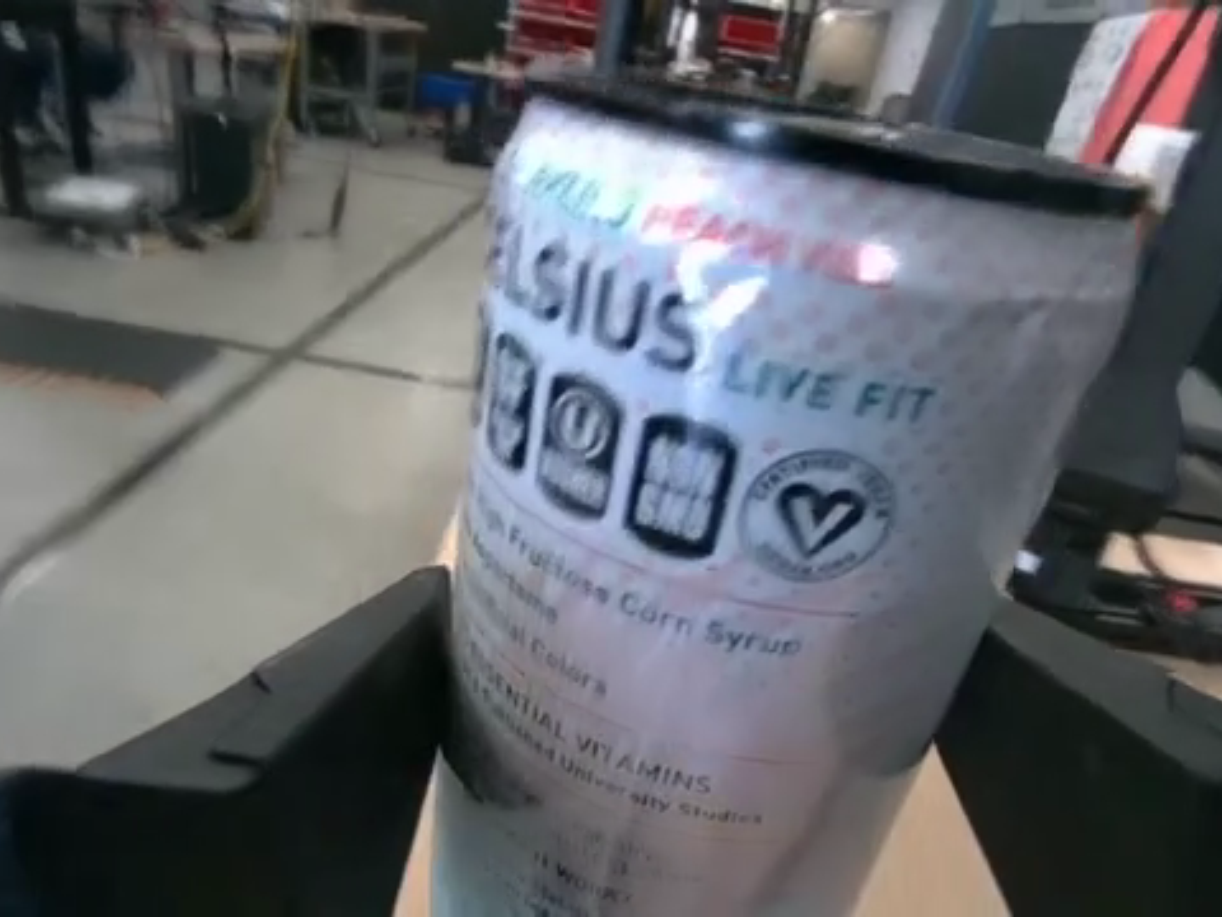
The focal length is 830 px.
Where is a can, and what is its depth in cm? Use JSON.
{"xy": [805, 296], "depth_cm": 5.8}
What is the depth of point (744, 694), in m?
0.072
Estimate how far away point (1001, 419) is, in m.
0.064
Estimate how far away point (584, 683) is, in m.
0.075
